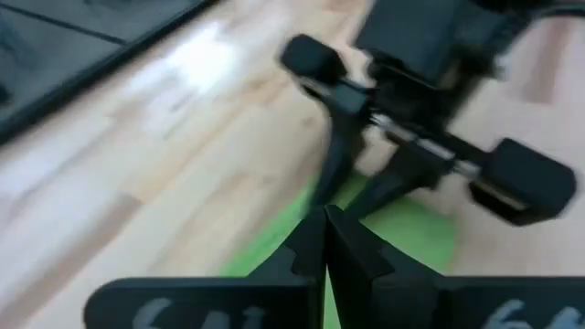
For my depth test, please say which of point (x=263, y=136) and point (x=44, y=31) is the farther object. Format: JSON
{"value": "point (x=44, y=31)"}
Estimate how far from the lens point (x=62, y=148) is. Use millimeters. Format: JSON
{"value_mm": 322}
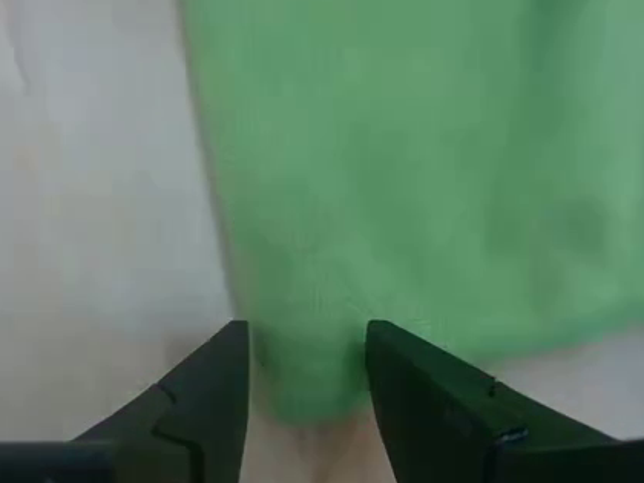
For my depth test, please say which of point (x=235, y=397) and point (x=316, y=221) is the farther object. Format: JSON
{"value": "point (x=316, y=221)"}
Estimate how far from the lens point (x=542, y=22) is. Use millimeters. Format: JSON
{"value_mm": 158}
